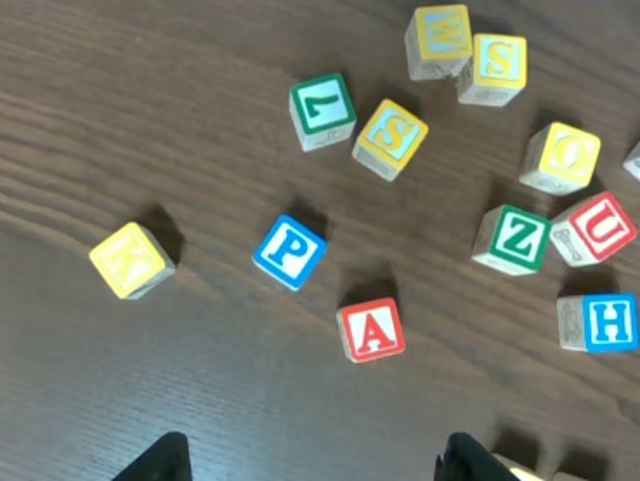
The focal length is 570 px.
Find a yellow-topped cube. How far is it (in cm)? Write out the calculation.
Pixel: (439, 37)
Opposite edges: (434, 7), (442, 76)
Size in pixels = √((442 - 434)² + (76 - 7)²) = 69 px
Physical size ≈ 3.8 cm
Distance = focal length · physical size / size in pixels = 570 · 3.8 / 69 = 31.4 cm
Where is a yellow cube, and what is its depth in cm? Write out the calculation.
Pixel: (130, 259)
Opposite edges: (112, 234), (151, 288)
Size in pixels = √((151 - 112)² + (288 - 234)²) = 67 px
Physical size ≈ 3.5 cm
Distance = focal length · physical size / size in pixels = 570 · 3.5 / 67 = 29.8 cm
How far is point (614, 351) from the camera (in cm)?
30.5
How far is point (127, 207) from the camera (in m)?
0.330
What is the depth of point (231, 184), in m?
0.334
